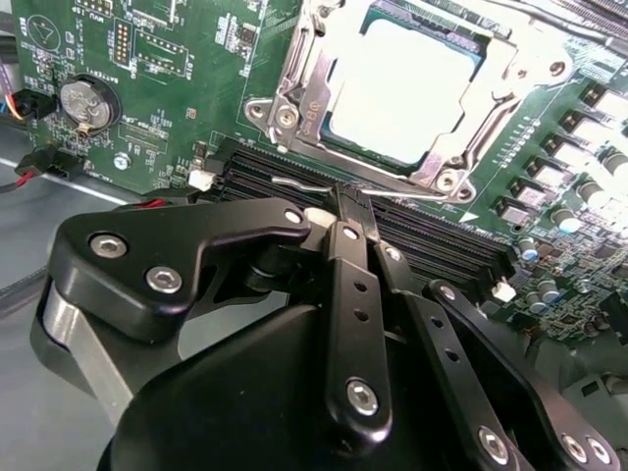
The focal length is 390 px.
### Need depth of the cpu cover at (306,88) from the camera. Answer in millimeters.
141 millimetres

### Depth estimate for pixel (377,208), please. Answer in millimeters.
173 millimetres

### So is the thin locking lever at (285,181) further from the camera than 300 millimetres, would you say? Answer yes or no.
no

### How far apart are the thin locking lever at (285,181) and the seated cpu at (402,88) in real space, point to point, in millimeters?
61 millimetres

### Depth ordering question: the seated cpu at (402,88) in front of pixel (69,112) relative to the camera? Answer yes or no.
yes

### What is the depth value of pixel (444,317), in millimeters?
99 millimetres

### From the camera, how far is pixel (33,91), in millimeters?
160 millimetres

